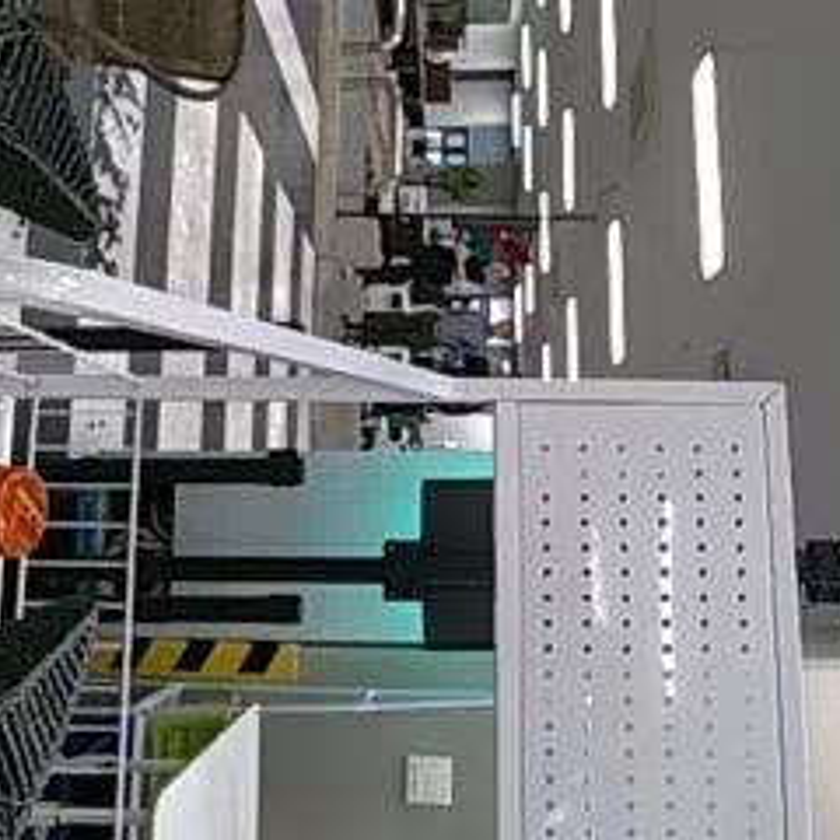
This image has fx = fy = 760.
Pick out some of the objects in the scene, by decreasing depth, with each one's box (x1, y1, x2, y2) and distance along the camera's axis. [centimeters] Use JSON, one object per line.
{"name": "white wall switch", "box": [406, 756, 455, 805], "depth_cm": 203.9}
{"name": "white perforated metal panel", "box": [500, 406, 805, 840], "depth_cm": 47.7}

